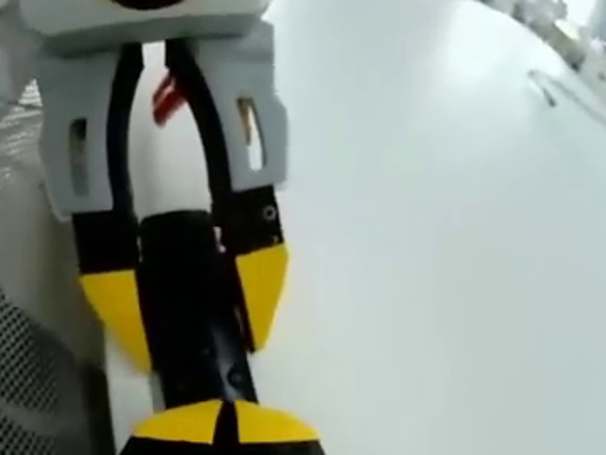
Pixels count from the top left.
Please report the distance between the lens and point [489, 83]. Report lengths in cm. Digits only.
40.4

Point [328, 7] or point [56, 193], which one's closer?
point [56, 193]

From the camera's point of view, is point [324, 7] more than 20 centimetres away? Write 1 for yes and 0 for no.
1

